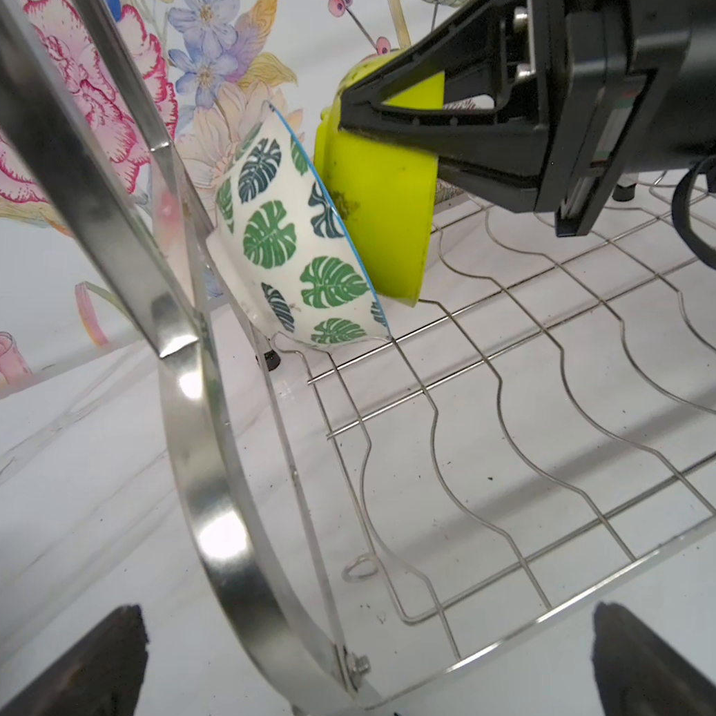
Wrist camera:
what's the forward distance to the rack near (530,342) from the fingertips along the gripper's axis
21.5 cm

How much further along its pointing direction must the tool tip go to reach the level of the leaf-print white bowl near (286,259)?
13.0 cm

Does the rack near (530,342) lie left or right of the jaws?
right

Could you work out how far sideways the hand must move to line up with the leaf-print white bowl near (286,259)?
3.2 cm left

